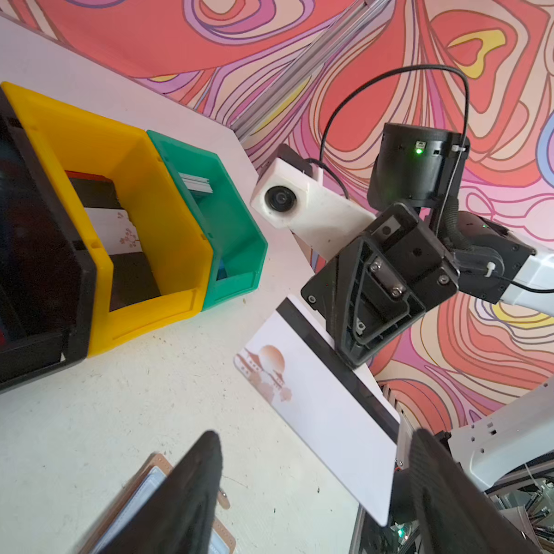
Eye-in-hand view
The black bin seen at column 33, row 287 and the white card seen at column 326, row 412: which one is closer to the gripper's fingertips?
the white card

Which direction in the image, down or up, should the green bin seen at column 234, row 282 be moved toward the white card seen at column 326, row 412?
down

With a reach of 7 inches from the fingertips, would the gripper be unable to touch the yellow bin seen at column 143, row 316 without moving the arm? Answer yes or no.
yes

